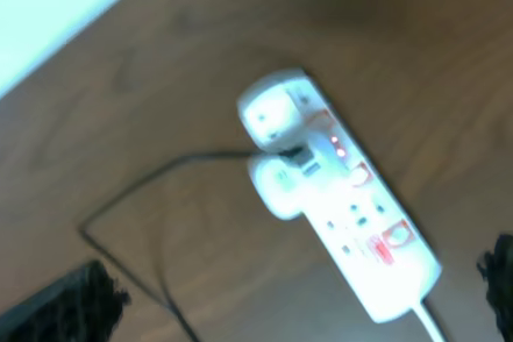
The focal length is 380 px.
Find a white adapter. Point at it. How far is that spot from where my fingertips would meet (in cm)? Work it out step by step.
Where the fingertips would meet: at (285, 278), depth ≈ 9.5 cm
White adapter: at (321, 184), depth ≈ 27.4 cm
Ahead = object depth - fingertip depth = 27.4 - 9.5 = 17.9 cm
Right of the fingertips ≈ 2.6 cm
Down from the fingertips ≈ -0.3 cm
Distance = √(ahead² + right² + down²) = √(17.9² + 2.6² + (-0.3)²) = 18.1 cm
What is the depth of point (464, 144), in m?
0.305
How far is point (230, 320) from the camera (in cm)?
33.8
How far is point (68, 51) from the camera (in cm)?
43.6
